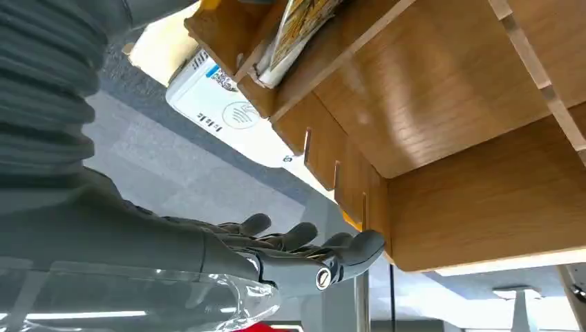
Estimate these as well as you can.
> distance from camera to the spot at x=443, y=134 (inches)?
7
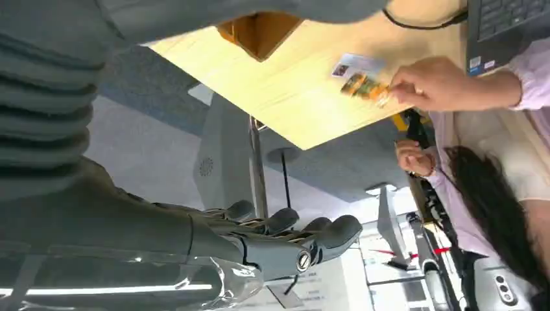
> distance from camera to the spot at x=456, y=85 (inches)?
17
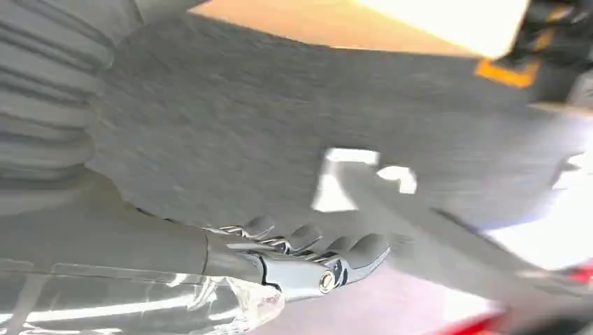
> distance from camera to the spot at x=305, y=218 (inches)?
60
